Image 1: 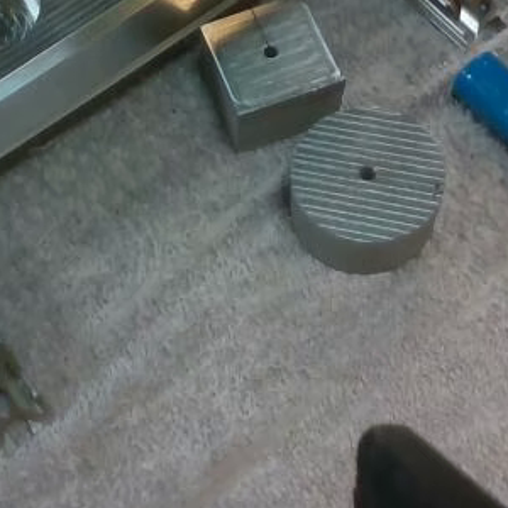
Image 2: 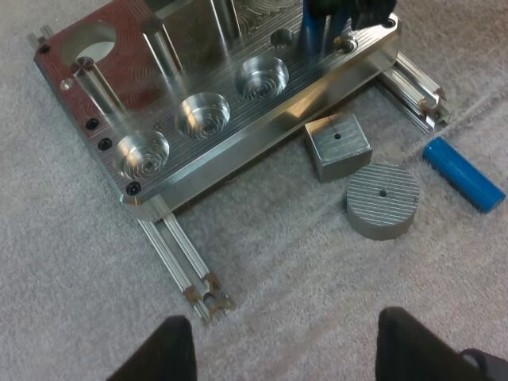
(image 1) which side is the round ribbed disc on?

right

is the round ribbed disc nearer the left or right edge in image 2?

right

